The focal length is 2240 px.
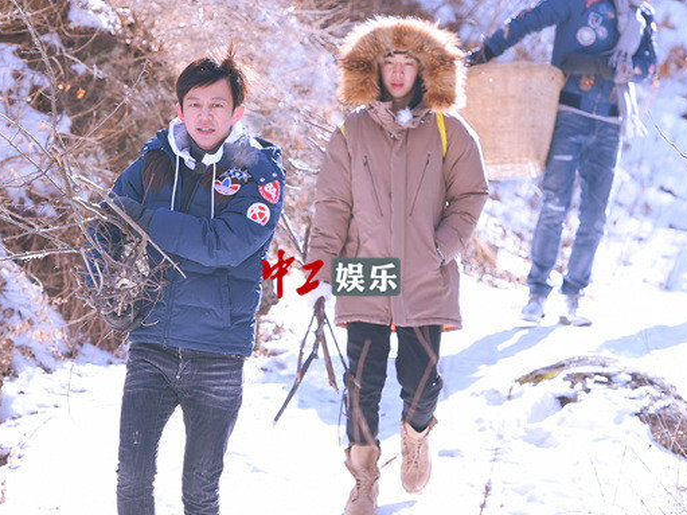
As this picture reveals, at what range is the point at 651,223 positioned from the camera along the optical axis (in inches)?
1020

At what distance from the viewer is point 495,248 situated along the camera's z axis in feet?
67.1

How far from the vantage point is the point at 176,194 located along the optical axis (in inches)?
289

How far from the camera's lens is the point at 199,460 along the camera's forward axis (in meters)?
7.25

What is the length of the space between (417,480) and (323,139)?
5.72 m

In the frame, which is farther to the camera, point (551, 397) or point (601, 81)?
point (601, 81)

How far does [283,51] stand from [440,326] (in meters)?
7.93

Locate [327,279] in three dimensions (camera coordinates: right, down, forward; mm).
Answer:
(-70, 93, 9663)

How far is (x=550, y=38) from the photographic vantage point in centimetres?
2827

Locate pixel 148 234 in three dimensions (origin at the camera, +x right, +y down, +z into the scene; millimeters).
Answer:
(-605, -71, 6939)

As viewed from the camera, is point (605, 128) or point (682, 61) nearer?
point (605, 128)

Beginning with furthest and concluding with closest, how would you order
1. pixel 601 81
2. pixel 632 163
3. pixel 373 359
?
pixel 632 163, pixel 601 81, pixel 373 359

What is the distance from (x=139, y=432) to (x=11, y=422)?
535 cm

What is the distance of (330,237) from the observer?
977 centimetres

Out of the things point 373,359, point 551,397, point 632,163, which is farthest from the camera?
point 632,163

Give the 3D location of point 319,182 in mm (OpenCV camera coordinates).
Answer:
(-108, -335, 9963)

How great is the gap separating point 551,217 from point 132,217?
830 centimetres

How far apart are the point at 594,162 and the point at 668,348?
1357 millimetres

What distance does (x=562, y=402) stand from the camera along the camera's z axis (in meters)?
12.3

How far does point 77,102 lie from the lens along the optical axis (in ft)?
47.7

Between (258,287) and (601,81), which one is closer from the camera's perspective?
(258,287)

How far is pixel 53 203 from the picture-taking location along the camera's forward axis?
1389cm

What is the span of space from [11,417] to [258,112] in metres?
4.36
